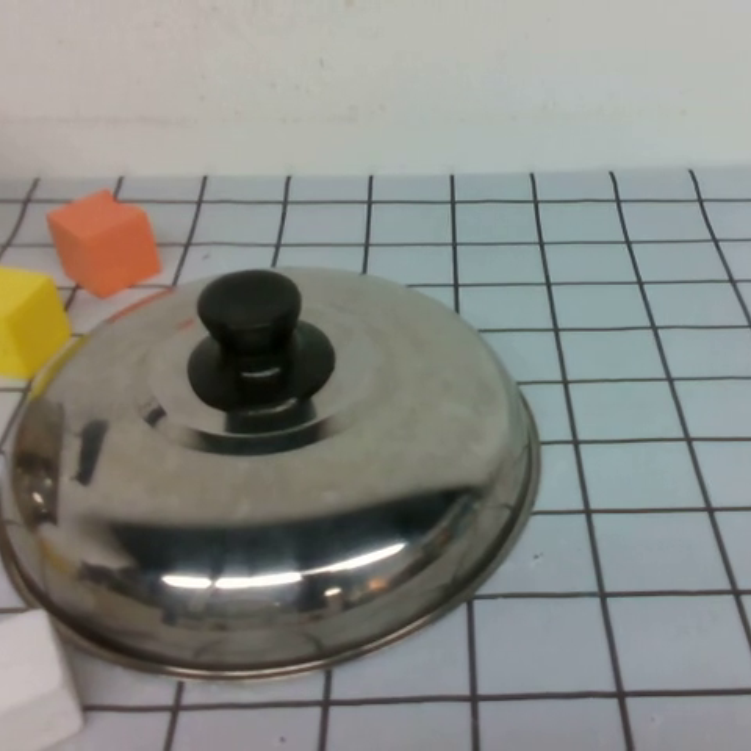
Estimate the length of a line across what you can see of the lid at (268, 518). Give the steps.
True size ≈ 14.8 cm
Edge pixels: (268, 271), (268, 675)
Size in pixels = 675 − 271 = 404 px
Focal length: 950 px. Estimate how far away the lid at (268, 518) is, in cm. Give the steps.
Distance from the camera = focal length × true size ÷ size in pixels = 950 × 14.8 ÷ 404 = 34.8 cm
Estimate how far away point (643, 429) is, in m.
0.429
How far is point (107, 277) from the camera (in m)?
0.480
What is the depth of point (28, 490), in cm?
34.0
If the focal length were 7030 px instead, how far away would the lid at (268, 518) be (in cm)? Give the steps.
Distance from the camera = focal length × true size ÷ size in pixels = 7030 × 14.8 ÷ 404 = 257.5 cm
